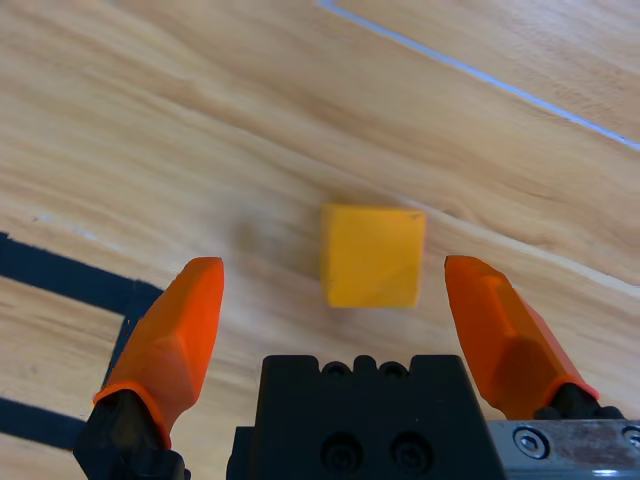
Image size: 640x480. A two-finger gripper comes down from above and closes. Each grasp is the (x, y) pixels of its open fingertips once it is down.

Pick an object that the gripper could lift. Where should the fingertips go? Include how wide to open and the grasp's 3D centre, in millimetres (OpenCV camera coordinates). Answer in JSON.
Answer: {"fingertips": [[299, 244], [424, 248]], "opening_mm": 60, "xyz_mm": [20, -1, 188]}

